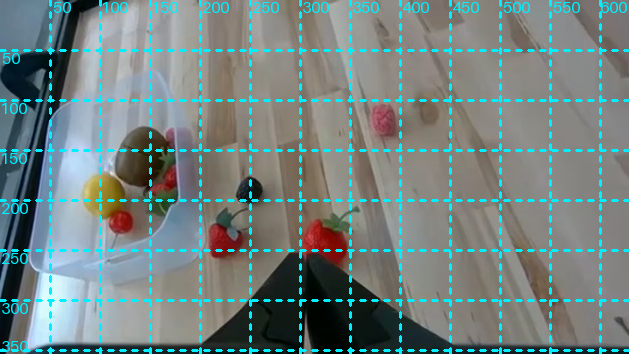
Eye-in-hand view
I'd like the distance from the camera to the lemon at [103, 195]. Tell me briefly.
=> 37.8 centimetres or so.
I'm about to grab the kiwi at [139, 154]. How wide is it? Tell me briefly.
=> Somewhere near 5.1 centimetres.
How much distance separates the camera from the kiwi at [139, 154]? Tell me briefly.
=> Roughly 39.1 centimetres.
